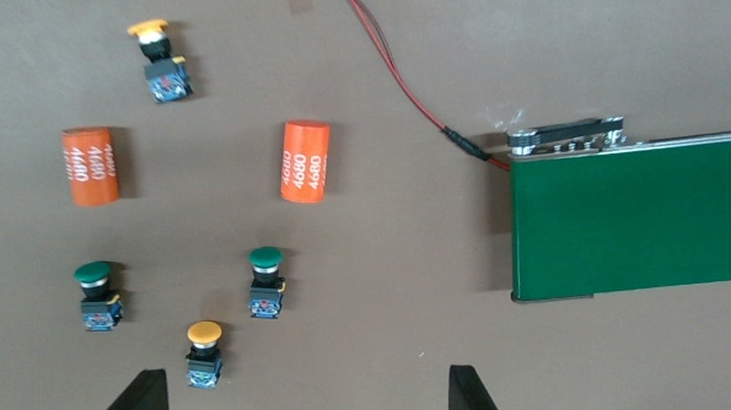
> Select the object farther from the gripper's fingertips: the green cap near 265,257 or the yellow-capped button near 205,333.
the yellow-capped button
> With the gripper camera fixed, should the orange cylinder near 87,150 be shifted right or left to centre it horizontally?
right
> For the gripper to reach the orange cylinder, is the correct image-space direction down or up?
up
